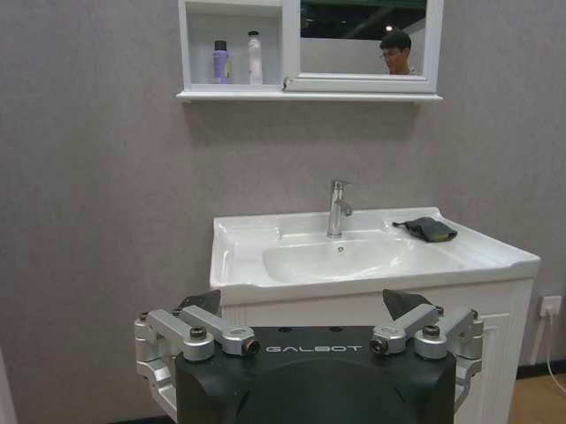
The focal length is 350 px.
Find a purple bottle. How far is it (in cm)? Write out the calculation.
Pixel: (223, 72)
Endpoints: (221, 40), (223, 83)
Size in the image = √((223 - 221)² + (83 - 40)²) = 43 px
True size ≈ 12.1 cm
Depth = focal length × true size / size in the image = 350 × 12.1 / 43 = 98.5 cm
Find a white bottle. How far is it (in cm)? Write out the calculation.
Pixel: (254, 46)
Endpoints: (253, 31), (256, 84)
Size in the image = √((256 - 253)² + (84 - 31)²) = 53 px
True size ≈ 15.0 cm
Depth = focal length × true size / size in the image = 350 × 15.0 / 53 = 99.1 cm
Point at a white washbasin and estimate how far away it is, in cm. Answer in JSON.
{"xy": [268, 256], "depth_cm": 104.1}
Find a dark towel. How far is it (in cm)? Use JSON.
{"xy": [425, 229], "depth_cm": 111.2}
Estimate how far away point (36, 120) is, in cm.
99.7
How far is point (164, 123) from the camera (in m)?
1.057
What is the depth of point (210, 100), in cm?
106.5
